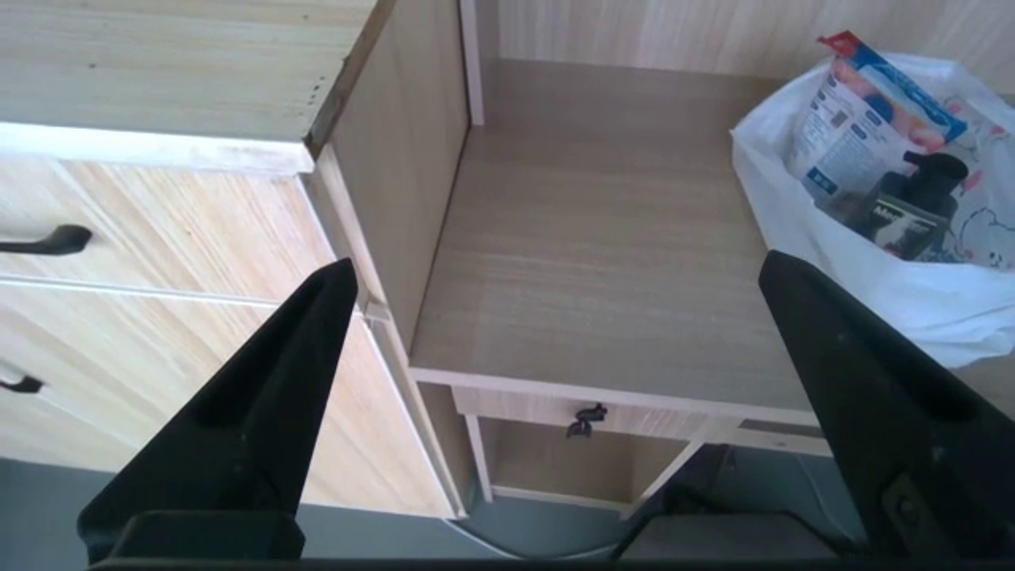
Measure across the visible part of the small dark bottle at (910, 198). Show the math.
Real span: about 6.6 cm
Endpoints: (883, 176), (948, 229)
Span in pixels = sqrt((948 - 883)^2 + (229 - 176)^2) = 84 px
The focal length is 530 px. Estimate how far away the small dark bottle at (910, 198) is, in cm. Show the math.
Distance = focal length * real span / span in pixels = 530 * 6.6 / 84 = 41.6 cm
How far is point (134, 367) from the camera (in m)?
0.51
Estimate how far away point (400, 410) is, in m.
0.52
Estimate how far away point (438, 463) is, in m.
0.70
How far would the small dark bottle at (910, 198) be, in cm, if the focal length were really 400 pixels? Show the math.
Distance = focal length * real span / span in pixels = 400 * 6.6 / 84 = 31.4 cm
